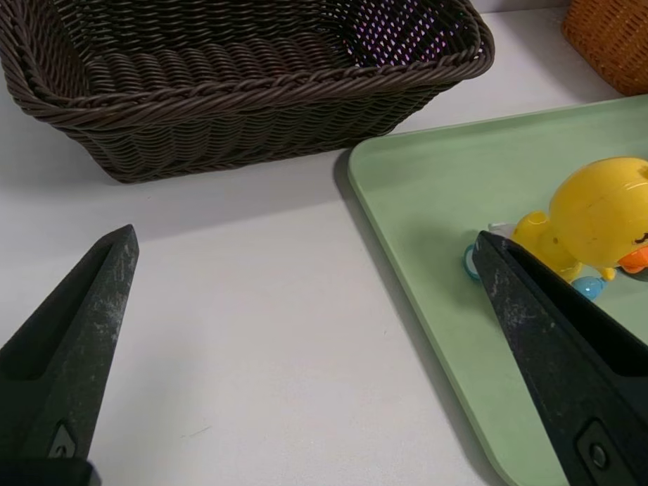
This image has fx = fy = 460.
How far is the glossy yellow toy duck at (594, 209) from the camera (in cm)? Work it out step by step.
Actual size ≈ 5.6 cm
Edge pixels: (593, 162), (597, 270)
Size in pixels = √((597 − 593)² + (270 − 162)²) = 108 px
Depth = focal length × actual size / size in pixels = 460 × 5.6 / 108 = 23.9 cm
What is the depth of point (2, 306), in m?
0.273
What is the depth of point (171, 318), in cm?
28.1
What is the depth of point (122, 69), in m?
0.370
